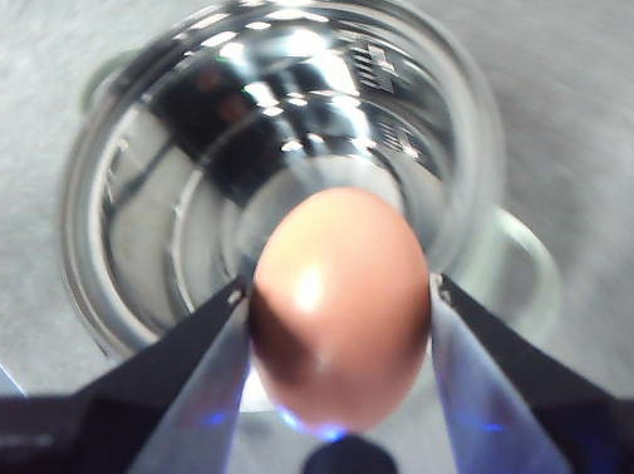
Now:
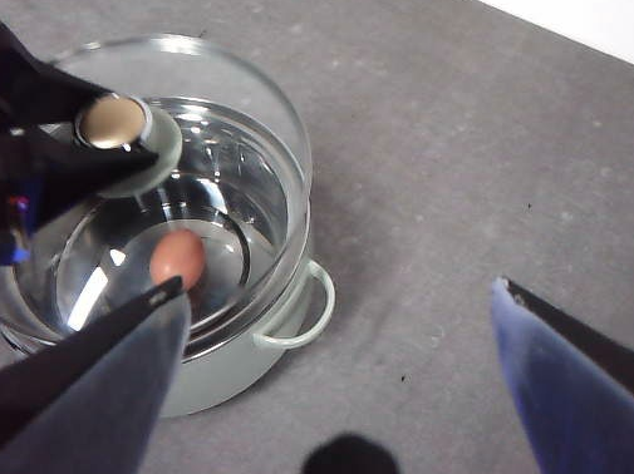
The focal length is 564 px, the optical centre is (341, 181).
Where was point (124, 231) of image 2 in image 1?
[248, 179]
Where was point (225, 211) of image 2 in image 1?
[370, 142]
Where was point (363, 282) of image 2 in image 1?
[582, 231]
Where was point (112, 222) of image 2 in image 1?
[231, 169]
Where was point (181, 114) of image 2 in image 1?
[291, 8]
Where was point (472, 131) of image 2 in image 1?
out of view
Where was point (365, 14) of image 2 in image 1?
out of view
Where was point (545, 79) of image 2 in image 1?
out of view
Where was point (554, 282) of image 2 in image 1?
out of view
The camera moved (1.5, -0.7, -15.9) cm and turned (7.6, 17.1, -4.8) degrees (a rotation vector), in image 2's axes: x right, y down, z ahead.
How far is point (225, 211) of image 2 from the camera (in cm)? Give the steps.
Match in image 1: (370, 142)
Lens distortion: small
Corrected for the turn = (370, 142) rotated by (-7.6, -17.1, 4.8) degrees = (199, 213)
Parallax in x = 199 - 225 = -26 px
Pixels from centre = 199 - 341 = -142 px
Depth = (focal length * move right - pixels from centre * move ahead) / parallax = (564 * 1.5 - (-142) * (-15.9)) / (-26) = (846 - 2257.8) / (-26) = -1411.8 / (-26) = 54.3 cm
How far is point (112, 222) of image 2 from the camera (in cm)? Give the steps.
Match in image 1: (231, 169)
Lens distortion: small
Corrected for the turn = (231, 169) rotated by (-7.6, -17.1, 4.8) degrees = (36, 229)
Parallax in x = 36 - 112 = -76 px
Pixels from centre = 36 - 341 = -305 px
Depth = (focal length * move right - pixels from centre * move ahead) / parallax = (564 * 1.5 - (-305) * (-15.9)) / (-76) = (846 - 4849.5) / (-76) = -4003.5 / (-76) = 52.7 cm
